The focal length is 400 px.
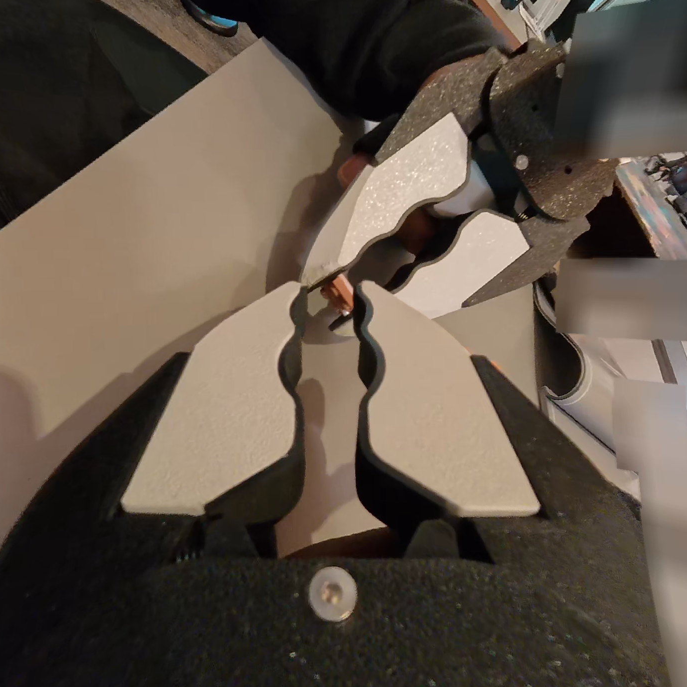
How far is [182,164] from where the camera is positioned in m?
0.180

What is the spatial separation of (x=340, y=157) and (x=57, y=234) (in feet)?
0.602

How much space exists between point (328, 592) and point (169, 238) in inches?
5.90

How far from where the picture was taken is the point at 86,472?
6.8 cm

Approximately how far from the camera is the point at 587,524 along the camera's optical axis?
0.065m

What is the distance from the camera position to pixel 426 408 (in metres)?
0.083

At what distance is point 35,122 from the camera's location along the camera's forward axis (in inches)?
6.24

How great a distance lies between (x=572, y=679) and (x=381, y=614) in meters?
0.021

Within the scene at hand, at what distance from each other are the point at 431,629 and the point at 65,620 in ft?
0.147

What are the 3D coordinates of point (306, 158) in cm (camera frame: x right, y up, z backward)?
(-2.4, 11.6, -23.9)

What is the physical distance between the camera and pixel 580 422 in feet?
1.015

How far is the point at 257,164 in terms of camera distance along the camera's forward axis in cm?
21.0

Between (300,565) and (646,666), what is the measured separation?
42 mm

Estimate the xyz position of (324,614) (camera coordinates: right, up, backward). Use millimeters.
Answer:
(-3, -33, -52)

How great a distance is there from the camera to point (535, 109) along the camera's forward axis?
0.162 metres

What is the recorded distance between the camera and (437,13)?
0.224 m

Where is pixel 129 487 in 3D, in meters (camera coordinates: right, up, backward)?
(-0.035, -0.023, -0.066)
